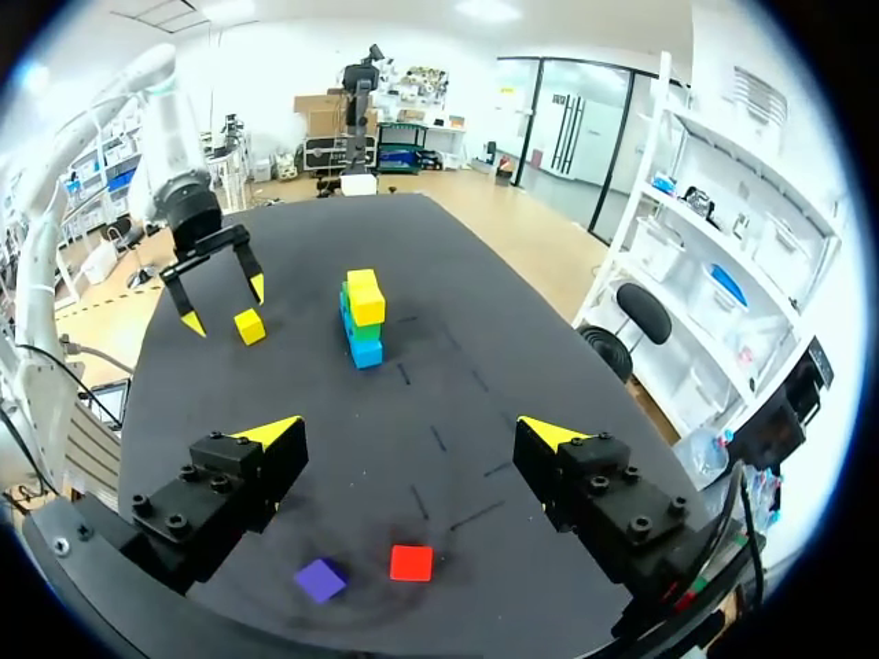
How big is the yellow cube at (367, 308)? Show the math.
Actual size: about 4.1 cm
Edge pixels: (365, 285), (369, 324)
Apparent size = sqrt((369 - 365)^2 + (324 - 285)^2) = 39 px
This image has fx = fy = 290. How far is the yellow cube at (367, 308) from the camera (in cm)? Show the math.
Depth = focal length * actual size / apparent size = 290 * 4.1 / 39 = 30.5 cm
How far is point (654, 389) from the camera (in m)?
1.124
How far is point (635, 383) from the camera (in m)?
1.298
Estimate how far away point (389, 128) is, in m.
3.483
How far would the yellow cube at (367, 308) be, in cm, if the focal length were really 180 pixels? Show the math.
Depth = focal length * actual size / apparent size = 180 * 4.1 / 39 = 18.9 cm
